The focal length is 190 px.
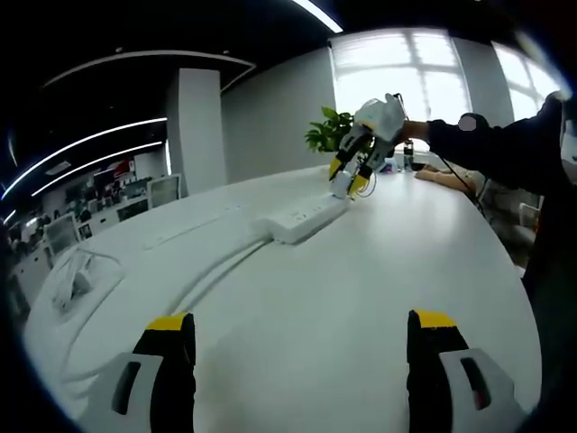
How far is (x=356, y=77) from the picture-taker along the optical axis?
6.047 ft

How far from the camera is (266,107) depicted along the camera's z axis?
8.766 feet

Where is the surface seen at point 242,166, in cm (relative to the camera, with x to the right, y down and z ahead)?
(-100.7, -112.8, 336.9)

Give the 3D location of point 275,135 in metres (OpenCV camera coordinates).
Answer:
(-0.333, -1.430, 2.762)

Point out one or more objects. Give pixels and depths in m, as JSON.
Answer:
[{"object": "power strip", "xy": [302, 219], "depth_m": 0.287}, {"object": "green plant", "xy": [326, 133], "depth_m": 0.898}]

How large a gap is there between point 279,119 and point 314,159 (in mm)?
893

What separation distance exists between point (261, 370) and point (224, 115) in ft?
13.71

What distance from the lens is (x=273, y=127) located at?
2.73m

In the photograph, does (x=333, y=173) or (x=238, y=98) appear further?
(x=238, y=98)

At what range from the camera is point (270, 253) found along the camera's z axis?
9.87 inches

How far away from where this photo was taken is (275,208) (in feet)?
1.47

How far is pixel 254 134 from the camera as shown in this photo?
2985 millimetres

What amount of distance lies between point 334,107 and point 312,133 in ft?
5.34

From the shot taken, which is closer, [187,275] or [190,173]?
[187,275]

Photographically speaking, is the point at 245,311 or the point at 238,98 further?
the point at 238,98

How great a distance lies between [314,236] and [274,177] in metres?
0.84

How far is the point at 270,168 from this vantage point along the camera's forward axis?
3.02 metres

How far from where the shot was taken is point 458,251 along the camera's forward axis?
19.4 cm
